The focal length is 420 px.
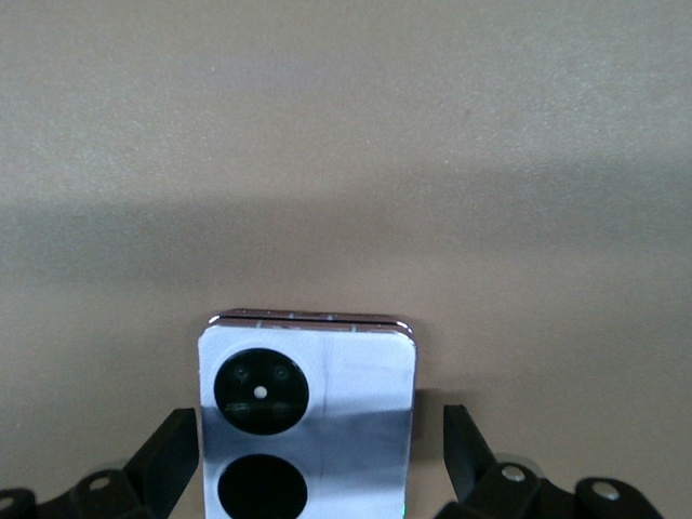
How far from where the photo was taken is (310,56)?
0.432ft

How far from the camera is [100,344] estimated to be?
0.16 m

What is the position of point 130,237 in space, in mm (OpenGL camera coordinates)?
(-78, 9, -148)

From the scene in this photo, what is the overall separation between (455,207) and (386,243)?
26mm

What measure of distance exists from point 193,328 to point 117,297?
30 millimetres

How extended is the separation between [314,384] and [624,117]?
0.433ft

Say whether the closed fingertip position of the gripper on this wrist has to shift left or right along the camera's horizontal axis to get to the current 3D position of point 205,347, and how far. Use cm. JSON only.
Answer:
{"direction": "left", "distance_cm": 3.6}

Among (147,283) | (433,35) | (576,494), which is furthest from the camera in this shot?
(147,283)

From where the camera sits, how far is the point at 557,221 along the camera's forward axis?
0.14 metres

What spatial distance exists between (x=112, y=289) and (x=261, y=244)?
5.9cm

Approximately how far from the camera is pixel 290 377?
0.452 feet

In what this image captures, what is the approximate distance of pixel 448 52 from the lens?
0.13 m

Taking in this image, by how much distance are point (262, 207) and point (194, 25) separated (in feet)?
0.20

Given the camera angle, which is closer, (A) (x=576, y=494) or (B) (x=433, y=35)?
(A) (x=576, y=494)

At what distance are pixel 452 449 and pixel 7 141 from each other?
183mm

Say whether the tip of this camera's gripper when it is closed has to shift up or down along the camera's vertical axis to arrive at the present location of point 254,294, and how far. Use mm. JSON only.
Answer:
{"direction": "up", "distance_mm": 48}

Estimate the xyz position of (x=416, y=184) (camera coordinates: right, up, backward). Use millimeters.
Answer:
(23, 26, -139)

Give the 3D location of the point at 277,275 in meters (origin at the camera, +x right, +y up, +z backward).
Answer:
(-0.025, -0.005, -0.147)

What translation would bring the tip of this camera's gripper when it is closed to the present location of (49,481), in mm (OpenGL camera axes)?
(-111, -30, -5)

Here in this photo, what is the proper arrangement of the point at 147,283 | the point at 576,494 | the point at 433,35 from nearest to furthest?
the point at 576,494 → the point at 433,35 → the point at 147,283

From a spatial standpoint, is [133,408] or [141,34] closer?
[141,34]

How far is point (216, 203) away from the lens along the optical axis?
14.4cm

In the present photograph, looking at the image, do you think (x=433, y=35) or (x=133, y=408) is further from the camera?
(x=133, y=408)

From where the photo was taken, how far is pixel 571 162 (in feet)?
0.45

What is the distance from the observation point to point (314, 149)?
0.14 metres

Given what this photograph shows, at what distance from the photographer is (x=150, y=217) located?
147 mm

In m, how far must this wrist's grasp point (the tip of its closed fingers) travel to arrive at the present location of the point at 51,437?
0.11
